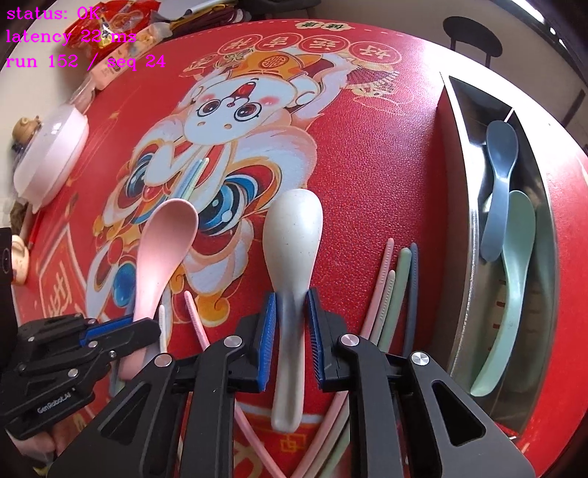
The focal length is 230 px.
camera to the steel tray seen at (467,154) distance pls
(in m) 0.098 m
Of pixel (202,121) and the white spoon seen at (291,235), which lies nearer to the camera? the white spoon seen at (291,235)
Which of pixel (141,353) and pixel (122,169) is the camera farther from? pixel (122,169)
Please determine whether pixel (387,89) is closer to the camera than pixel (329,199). no
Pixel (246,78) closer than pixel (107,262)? no
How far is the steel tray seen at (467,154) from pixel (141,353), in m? 0.252 m
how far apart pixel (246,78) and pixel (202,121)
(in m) 0.082 m
